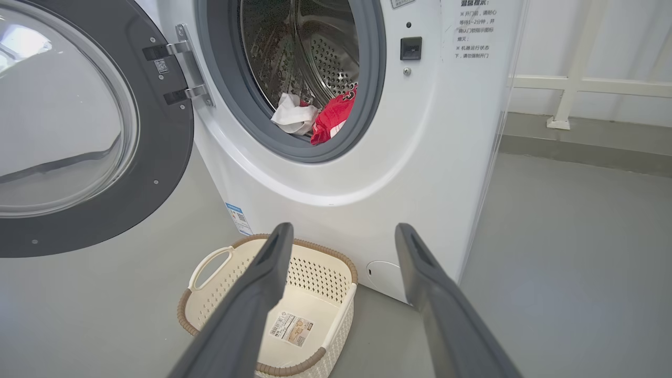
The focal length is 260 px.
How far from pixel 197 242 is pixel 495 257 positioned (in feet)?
2.471

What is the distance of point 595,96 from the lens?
0.771 meters

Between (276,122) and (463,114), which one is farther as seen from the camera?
(276,122)

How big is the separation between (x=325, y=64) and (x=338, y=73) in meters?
0.039

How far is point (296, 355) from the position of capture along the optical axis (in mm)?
433

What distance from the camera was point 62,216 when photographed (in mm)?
376

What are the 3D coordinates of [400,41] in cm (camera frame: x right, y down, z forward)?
(6.6, -14.8, 25.8)

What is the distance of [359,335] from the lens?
45.0cm

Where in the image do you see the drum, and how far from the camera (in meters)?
[315,47], 0.601 meters

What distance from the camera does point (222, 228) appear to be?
760 millimetres

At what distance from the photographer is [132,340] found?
0.494 meters

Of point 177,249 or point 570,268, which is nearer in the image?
point 570,268

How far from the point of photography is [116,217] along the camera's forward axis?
43.3 cm

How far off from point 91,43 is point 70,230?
28.6cm

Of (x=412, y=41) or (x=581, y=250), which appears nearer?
(x=412, y=41)

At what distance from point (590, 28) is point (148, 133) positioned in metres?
1.063

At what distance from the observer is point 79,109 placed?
0.349 metres

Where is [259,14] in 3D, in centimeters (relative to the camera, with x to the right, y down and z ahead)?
(-13.9, -31.8, 46.6)
